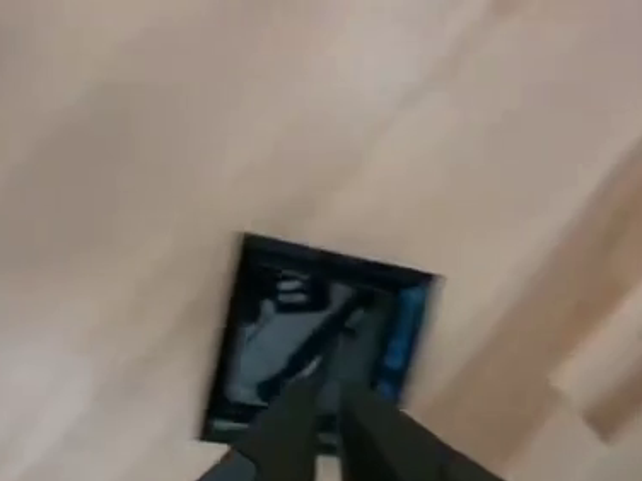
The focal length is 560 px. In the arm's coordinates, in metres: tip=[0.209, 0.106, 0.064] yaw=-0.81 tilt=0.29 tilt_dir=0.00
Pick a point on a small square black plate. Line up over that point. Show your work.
Small square black plate: pixel (280, 324)
Where the gripper would land: (274, 343)
Error right in the picture ~ 0.001 m
Error up in the picture ~ 0.006 m
Picture right, in the arm's axes = (cos(yaw), sin(yaw)) = (cos(-0.81), sin(-0.81)) = (0.689, -0.724)
Picture up, in the arm's axes = (-sin(yaw), cos(yaw)) = (0.724, 0.689)
Move = error right * picture right + error up * picture up = 0.001 * (0.689, -0.724) + 0.006 * (0.724, 0.689) = (0.005, 0.003) m
New position = tip + move = (0.209, 0.106) + (0.005, 0.003) = (0.214, 0.109) m
Length of the move = sqrt(0.005**2 + 0.003**2) = 0.006 m
Lined up already (within 0.02 m)? 0.006 < 0.02, so yes
